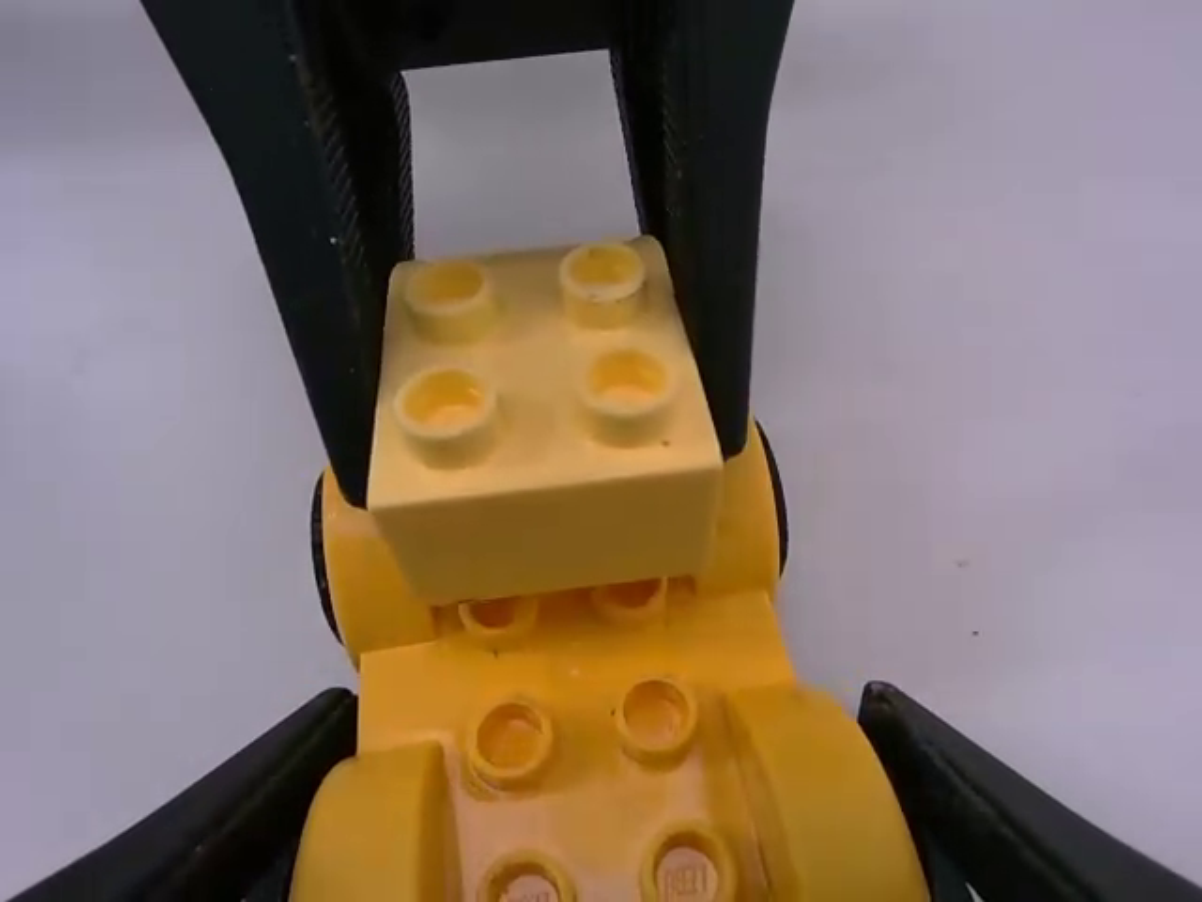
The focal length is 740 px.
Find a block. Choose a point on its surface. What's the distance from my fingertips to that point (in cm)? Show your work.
Where the fingertips would meet: at (608, 729), depth ≈ 9.5 cm
Block: at (543, 408), depth ≈ 7.3 cm
Ahead = object depth − fingertip depth = 7.3 − 9.5 = -2.2 cm
Right of the fingertips ≈ -0.7 cm
Down from the fingertips ≈ -4.0 cm
Straight-line distance = √(ahead² + right² + down²) = √((-2.2)² + (-0.7)² + (-4.0)²) = 4.6 cm
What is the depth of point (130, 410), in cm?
14.0
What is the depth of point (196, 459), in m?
0.133
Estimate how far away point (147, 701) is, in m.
0.105
